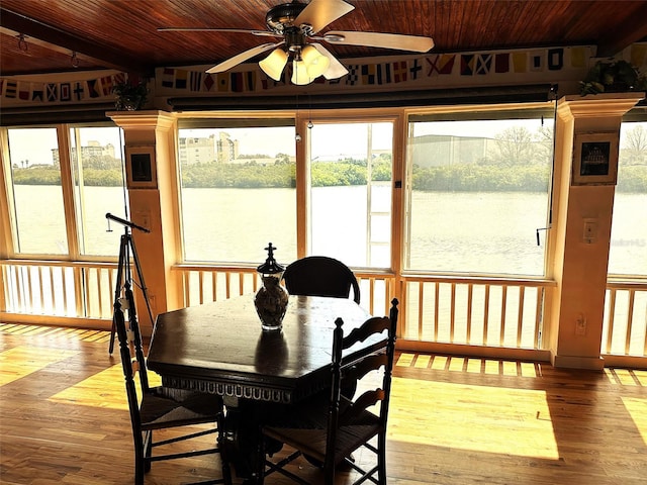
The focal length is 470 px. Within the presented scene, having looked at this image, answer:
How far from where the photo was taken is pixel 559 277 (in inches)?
144

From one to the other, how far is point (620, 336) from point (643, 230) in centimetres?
85

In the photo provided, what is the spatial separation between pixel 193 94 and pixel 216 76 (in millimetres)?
260

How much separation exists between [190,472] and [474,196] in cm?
287

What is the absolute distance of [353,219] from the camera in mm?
4141

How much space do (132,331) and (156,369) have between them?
0.60m

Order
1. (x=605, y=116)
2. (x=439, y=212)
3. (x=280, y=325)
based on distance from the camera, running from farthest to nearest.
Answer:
(x=439, y=212) > (x=605, y=116) > (x=280, y=325)

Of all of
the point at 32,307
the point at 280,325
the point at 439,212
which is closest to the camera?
the point at 280,325

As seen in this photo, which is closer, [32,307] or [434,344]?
[434,344]

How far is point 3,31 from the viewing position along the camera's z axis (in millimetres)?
2889

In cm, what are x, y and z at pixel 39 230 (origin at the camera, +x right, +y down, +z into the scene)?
(-289, -12, 483)

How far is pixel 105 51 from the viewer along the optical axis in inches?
141

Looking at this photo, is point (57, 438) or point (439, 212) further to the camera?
point (439, 212)

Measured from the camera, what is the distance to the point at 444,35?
334cm

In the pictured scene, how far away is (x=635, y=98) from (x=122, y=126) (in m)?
3.99

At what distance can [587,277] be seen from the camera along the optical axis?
3566 millimetres

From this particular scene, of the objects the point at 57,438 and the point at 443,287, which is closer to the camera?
the point at 57,438

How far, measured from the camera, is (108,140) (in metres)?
4.50

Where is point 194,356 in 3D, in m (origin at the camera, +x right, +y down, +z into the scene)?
(-0.56, 0.49, 2.05)

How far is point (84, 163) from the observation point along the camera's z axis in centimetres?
456

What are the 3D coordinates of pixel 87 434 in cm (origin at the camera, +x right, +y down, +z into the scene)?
(-139, 113, 278)

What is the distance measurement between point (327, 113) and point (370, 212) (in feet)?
3.00

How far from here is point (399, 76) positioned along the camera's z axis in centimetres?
380
